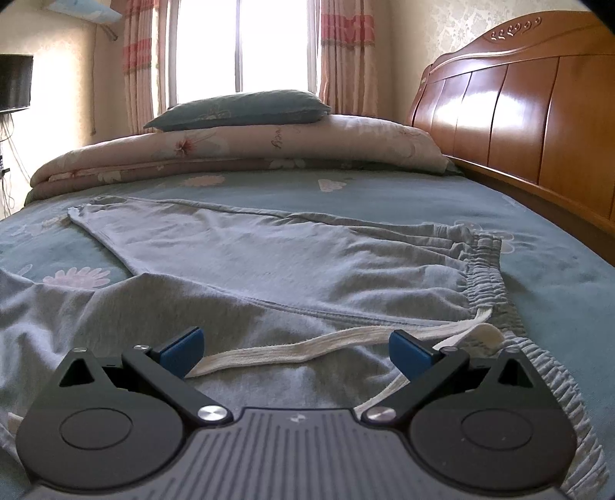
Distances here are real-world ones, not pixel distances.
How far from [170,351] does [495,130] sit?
3.166 ft

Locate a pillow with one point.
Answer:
(238, 109)

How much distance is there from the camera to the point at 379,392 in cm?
14.8

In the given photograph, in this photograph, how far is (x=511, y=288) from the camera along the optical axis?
24.0 centimetres

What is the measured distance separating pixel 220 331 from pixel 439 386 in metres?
0.16

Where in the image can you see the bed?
(557, 277)

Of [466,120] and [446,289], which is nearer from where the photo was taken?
[446,289]

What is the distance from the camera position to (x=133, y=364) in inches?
2.76

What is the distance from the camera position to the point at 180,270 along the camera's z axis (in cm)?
29.4

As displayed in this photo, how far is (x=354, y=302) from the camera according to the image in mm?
230

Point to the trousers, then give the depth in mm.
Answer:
(291, 265), 287 mm

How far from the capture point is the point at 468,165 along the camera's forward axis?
824mm

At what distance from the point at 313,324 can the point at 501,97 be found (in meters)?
0.93

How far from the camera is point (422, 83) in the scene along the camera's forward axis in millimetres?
1281

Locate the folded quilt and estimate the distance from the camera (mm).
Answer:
(238, 153), 868 mm

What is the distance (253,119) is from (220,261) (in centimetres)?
76.4

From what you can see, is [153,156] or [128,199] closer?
[128,199]

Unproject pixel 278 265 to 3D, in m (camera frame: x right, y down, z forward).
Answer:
(-0.023, 0.000, 0.289)

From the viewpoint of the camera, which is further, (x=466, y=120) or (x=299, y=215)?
(x=466, y=120)

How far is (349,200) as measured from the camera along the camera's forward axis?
53.2 cm

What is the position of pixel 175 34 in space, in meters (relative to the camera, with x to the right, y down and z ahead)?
(-1.164, -2.135, 1.828)
